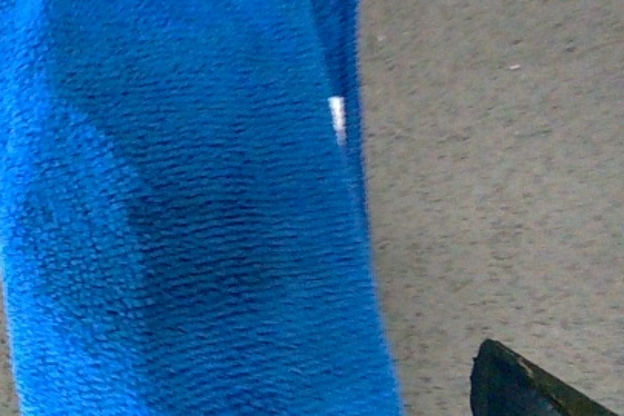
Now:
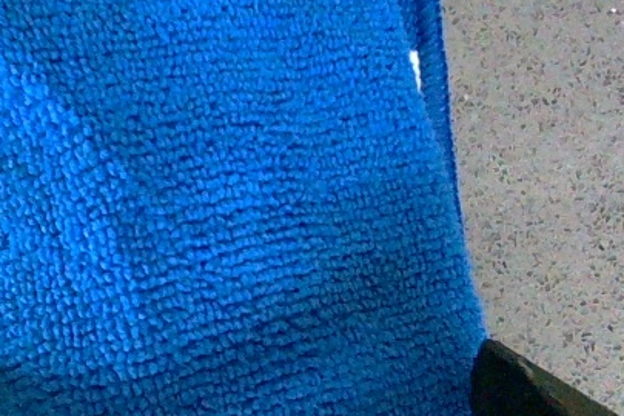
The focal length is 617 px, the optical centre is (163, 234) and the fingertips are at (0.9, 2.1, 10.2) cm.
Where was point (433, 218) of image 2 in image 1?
[342, 215]
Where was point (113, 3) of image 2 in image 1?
[128, 59]
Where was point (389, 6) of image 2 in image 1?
[317, 68]
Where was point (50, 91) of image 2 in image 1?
[87, 117]
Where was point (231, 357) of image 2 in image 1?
[199, 299]
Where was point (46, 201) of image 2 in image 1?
[81, 190]
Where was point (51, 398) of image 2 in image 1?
[80, 319]
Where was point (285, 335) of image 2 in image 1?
[236, 286]
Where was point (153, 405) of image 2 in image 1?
[148, 324]
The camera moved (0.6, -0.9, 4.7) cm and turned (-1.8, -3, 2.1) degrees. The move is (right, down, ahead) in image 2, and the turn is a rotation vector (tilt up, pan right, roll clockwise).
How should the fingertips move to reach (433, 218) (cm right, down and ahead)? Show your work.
Match in image 1: (342, 215)
Lens distortion: small
With the camera's turn undone = (342, 215) rotated by (1.8, 3, -2.1) degrees = (377, 188)
Parallax in x = 377 - 433 = -56 px
Pixels from centre = 377 - 163 = 214 px
Depth = (focal length × move right - pixels from centre × move ahead) / parallax = (617 × 0.6 - 214 × 4.7) / (-56) = (370.2 - 1005.8) / (-56) = -635.6 / (-56) = 11.3 cm
Right of the camera = (x - centre x) × depth / focal length = (433 - 163) × 11.3 / 617 = 4.9 cm
Down from the camera = (y - centre y) × depth / focal length = (218 - 234) × 11.3 / 617 = -0.3 cm
Offset = (right, down, depth) - fingertips = (4.9, -0.3, 11.3) - (0.9, 2.1, 10.2) = (4.0, -2.4, 1.1) cm
Between the fingers? no
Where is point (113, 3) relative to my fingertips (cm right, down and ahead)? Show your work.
Match in image 1: (128, 59)
Lens distortion: small
With the camera's turn undone = (128, 59) rotated by (1.8, 3, -2.1) degrees = (153, 39)
Parallax in x = 153 - 113 = 40 px
Pixels from centre = 153 - 163 = -10 px
Depth = (focal length × move right - pixels from centre × move ahead) / parallax = (617 × 0.6 - (-10) × 4.7) / 40 = (370.2 - (-47)) / 40 = 417.2 / 40 = 10.4 cm
Right of the camera = (x - centre x) × depth / focal length = (113 - 163) × 10.4 / 617 = -0.8 cm
Down from the camera = (y - centre y) × depth / focal length = (3 - 234) × 10.4 / 617 = -3.9 cm
Offset = (right, down, depth) - fingertips = (-0.8, -3.9, 10.4) - (0.9, 2.1, 10.2) = (-1.7, -6.0, 0.2) cm
Between the fingers? no
